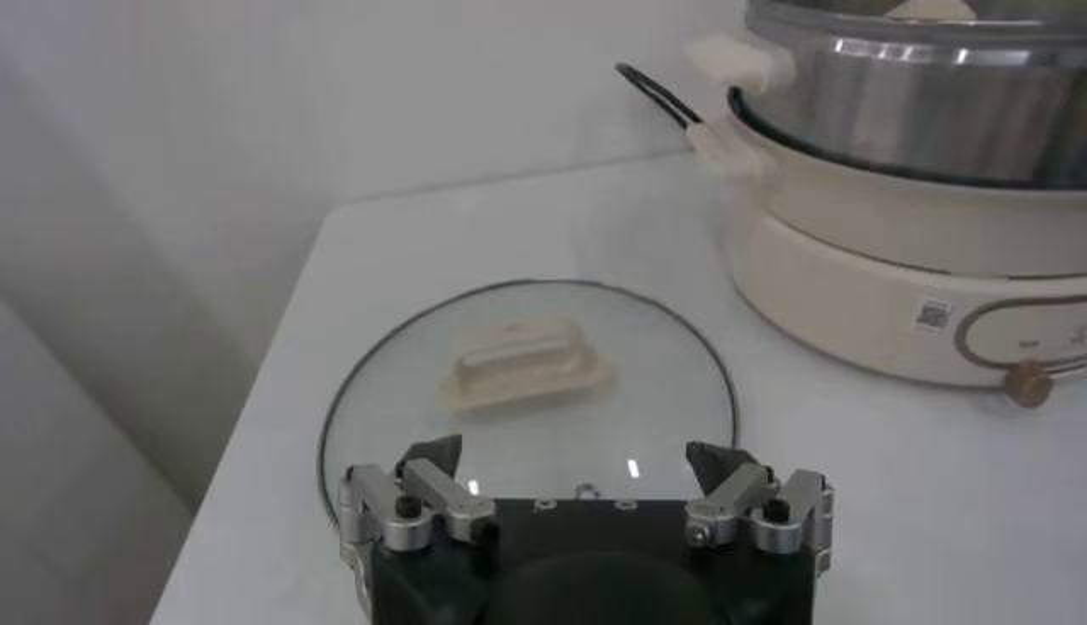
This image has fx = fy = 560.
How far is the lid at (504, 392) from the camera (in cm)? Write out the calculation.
Real size ≈ 27.6 cm
Edge pixels: (337, 398), (731, 385)
Size in pixels = sqrt((731 - 337)^2 + (398 - 385)^2) = 394 px
Depth = focal length * real size / size in pixels = 560 * 27.6 / 394 = 39.2 cm
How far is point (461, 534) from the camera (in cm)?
14.8
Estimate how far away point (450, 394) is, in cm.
36.2
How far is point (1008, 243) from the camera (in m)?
0.289
